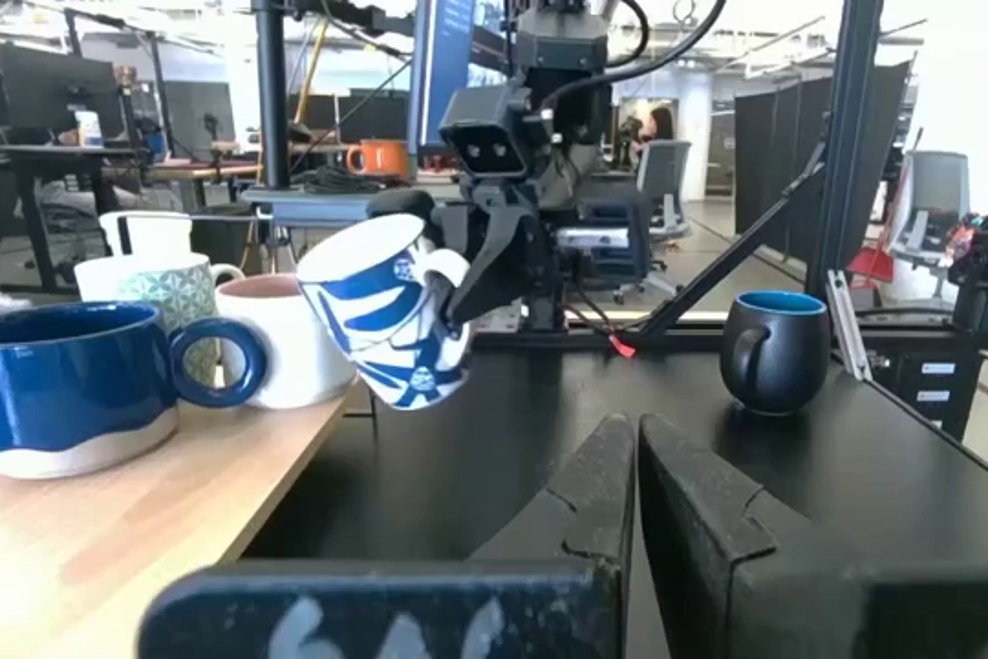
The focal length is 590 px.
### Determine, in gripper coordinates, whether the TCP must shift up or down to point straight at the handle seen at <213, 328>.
Down

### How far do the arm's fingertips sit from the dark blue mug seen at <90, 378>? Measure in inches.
Roughly 15.1 inches

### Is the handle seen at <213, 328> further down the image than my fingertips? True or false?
False

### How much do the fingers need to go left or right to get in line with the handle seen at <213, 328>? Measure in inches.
Left by 10.5 inches

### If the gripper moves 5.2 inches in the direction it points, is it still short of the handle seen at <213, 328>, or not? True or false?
True

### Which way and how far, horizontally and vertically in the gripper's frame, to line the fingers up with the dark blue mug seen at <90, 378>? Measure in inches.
Left by 11.9 inches, down by 3.4 inches

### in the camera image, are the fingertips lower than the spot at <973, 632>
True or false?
False

